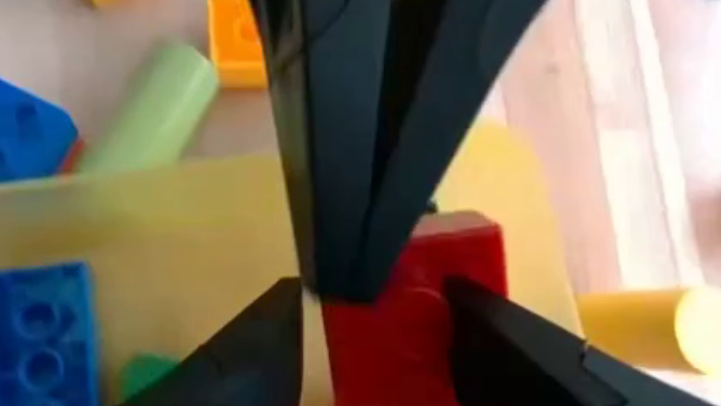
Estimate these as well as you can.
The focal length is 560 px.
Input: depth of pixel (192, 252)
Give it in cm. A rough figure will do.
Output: About 20 centimeters
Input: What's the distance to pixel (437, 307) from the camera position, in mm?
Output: About 97 millimeters
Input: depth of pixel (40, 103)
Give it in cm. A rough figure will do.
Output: About 16 centimeters
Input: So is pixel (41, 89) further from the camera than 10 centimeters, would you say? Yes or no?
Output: Yes
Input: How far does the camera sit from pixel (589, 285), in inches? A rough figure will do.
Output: About 10 inches
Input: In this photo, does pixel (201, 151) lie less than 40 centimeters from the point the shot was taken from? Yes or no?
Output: Yes
